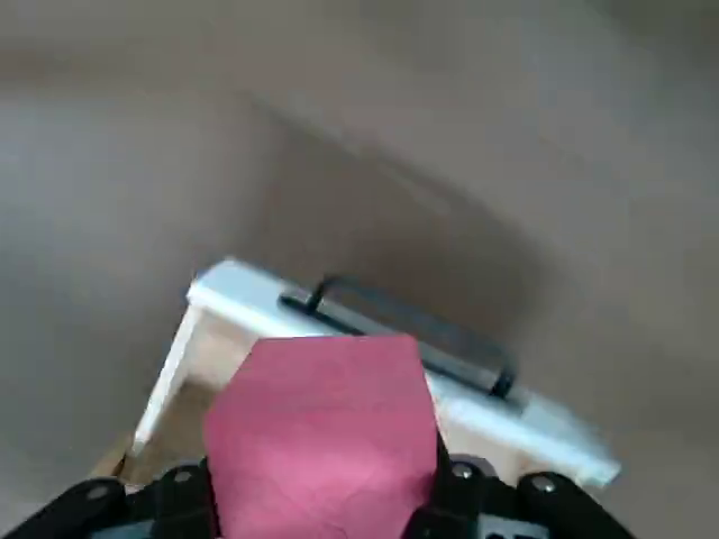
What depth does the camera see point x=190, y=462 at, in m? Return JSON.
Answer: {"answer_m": 0.363}
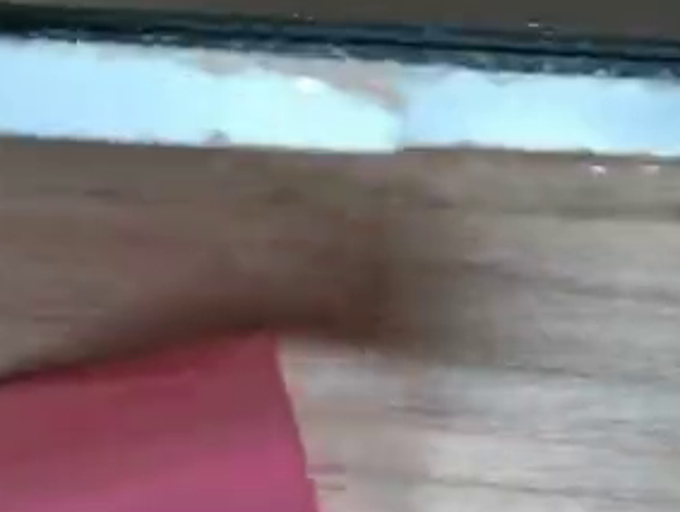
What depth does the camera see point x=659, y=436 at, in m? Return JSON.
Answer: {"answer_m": 0.171}
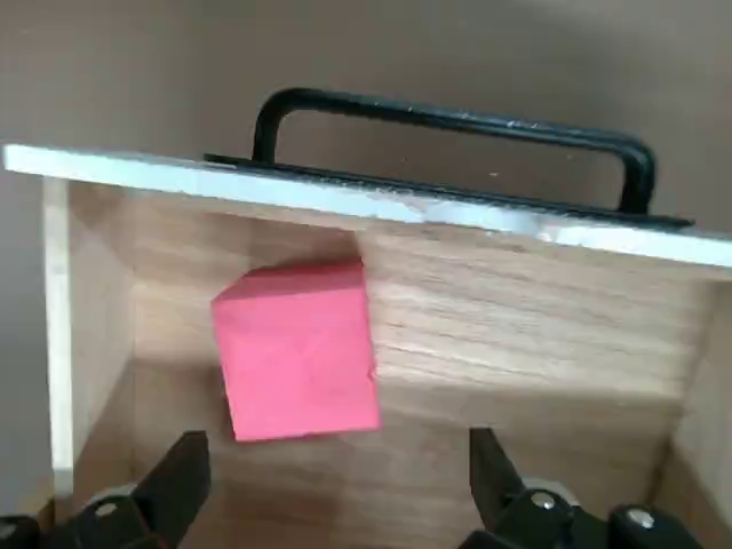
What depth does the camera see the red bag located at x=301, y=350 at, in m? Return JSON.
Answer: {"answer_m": 0.164}
